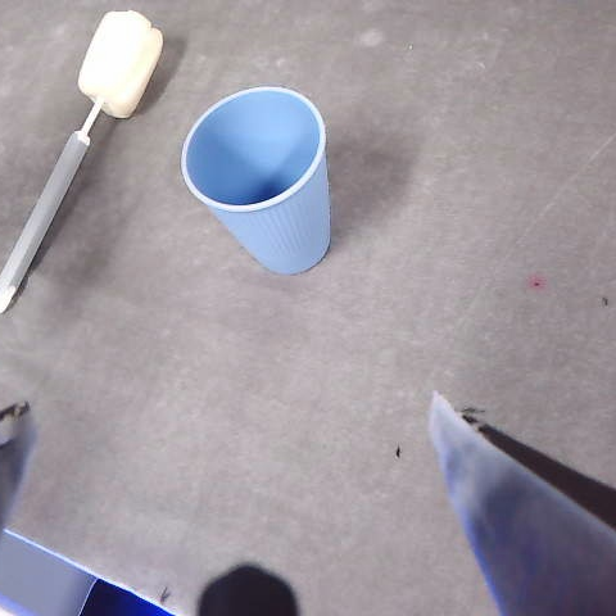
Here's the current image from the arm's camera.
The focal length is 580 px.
Q: How far would the fingers have to move in a straight line to touch the brush at pixel (68,159) in cm?
A: 40.2 cm
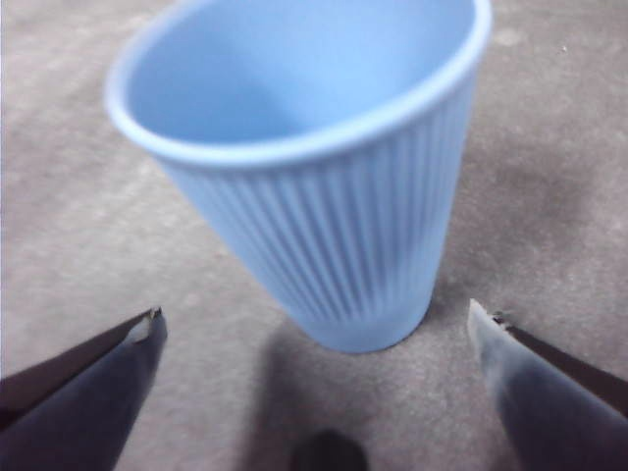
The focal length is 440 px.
Q: How far would the fingers have to move in a straight line to touch the cup at pixel (325,195) in cm?
A: 6.2 cm
